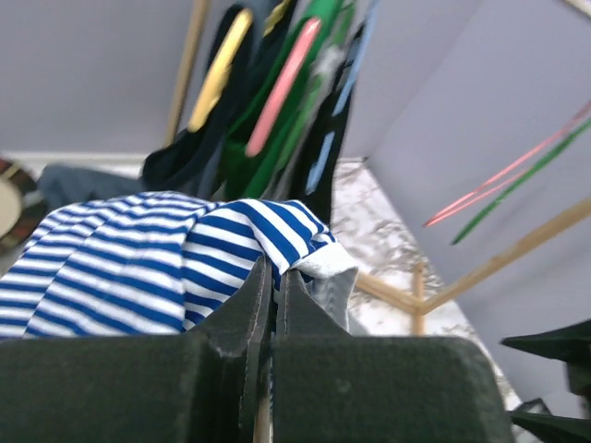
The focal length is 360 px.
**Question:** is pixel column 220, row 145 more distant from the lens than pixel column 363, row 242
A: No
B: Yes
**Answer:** A

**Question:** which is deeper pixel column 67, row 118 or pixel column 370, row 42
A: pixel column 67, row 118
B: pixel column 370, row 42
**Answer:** B

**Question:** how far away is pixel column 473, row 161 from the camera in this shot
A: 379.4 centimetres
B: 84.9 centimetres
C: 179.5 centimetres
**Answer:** B

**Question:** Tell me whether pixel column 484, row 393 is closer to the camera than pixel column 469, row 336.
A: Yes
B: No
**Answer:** A

